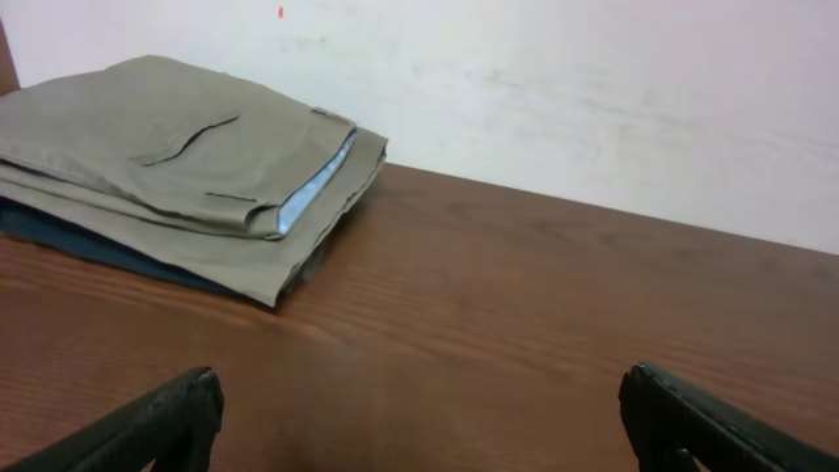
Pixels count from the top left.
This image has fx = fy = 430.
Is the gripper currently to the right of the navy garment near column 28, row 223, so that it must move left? yes
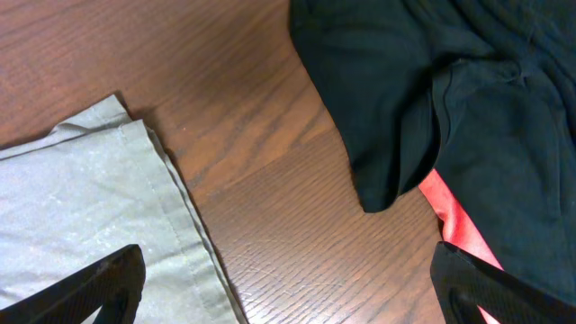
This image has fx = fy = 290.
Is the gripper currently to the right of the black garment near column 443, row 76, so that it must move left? no
